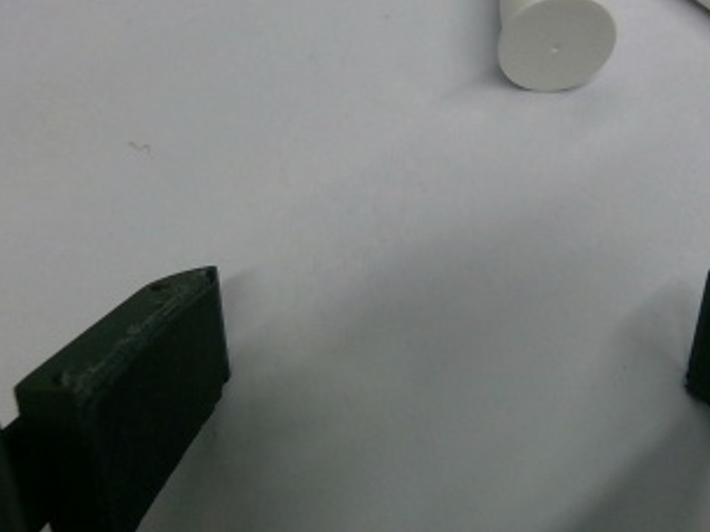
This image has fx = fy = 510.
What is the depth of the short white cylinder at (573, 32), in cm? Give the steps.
Actual size ~ 2.5 cm
Opposite edges: (503, 32), (615, 32)
Apparent size = 615 - 503 = 112 px
Depth = focal length * actual size / apparent size = 510 * 2.5 / 112 = 11.4 cm
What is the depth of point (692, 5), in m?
0.14
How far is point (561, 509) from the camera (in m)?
0.09
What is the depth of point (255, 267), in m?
0.11
